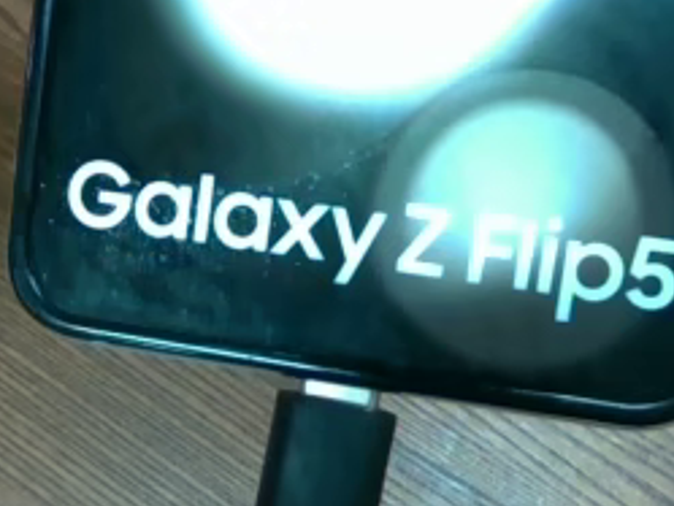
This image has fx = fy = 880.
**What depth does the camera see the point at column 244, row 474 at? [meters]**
0.310 m.

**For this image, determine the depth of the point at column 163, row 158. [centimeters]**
Roughly 8.0 cm.

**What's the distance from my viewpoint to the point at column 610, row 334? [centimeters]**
Around 7.9 cm.

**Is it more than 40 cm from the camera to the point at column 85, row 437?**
no

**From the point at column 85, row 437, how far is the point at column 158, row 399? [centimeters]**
I get 3.0 cm.

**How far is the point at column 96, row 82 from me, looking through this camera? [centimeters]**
About 7.9 cm.

